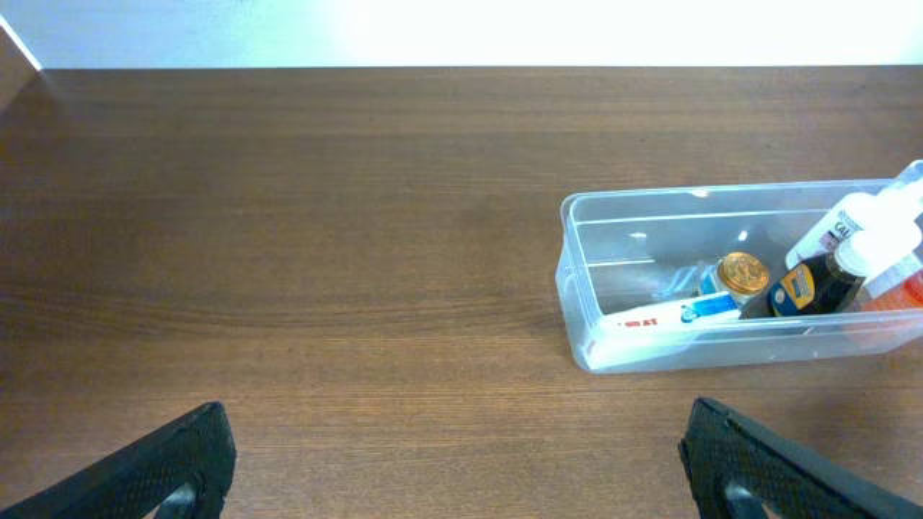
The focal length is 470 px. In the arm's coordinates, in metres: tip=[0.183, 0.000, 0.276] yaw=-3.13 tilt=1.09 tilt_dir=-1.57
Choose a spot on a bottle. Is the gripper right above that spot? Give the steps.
Bottle: pixel (818, 287)
Where the gripper would land: below the picture
Offset right in the picture ~ 0.298 m
Offset up in the picture ~ 0.181 m
Picture right, in the arm's axes = (cos(yaw), sin(yaw)) = (cos(-3.13), sin(-3.13)) = (-1.000, -0.012)
Picture up, in the arm's axes = (-sin(yaw), cos(yaw)) = (0.012, -1.000)
Move = offset right * picture right + offset up * picture up = 0.298 * (-1.000, -0.012) + 0.181 * (0.012, -1.000) = (-0.296, -0.185) m
Goal = tip + move = (0.183, 0.000) + (-0.296, -0.185) = (-0.113, -0.185) m
Length of the move = sqrt((-0.296)**2 + (-0.185)**2) = 0.349 m
Lined up (within 0.02 m)? 0.349 >= 0.02, so no
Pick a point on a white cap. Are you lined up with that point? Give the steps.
White cap: pixel (873, 250)
Where the gripper would land: below the picture
Offset right in the picture ~ 0.313 m
Offset up in the picture ~ 0.185 m
Picture right, in the arm's axes = (cos(yaw), sin(yaw)) = (cos(-3.13), sin(-3.13)) = (-1.000, -0.012)
Picture up, in the arm's axes = (-sin(yaw), cos(yaw)) = (0.012, -1.000)
Move = offset right * picture right + offset up * picture up = 0.313 * (-1.000, -0.012) + 0.185 * (0.012, -1.000) = (-0.311, -0.189) m
Goal = tip + move = (0.183, 0.000) + (-0.311, -0.189) = (-0.128, -0.189) m
Length of the move = sqrt((-0.311)**2 + (-0.189)**2) = 0.364 m
Lined up (within 0.02 m)? 0.364 >= 0.02, so no
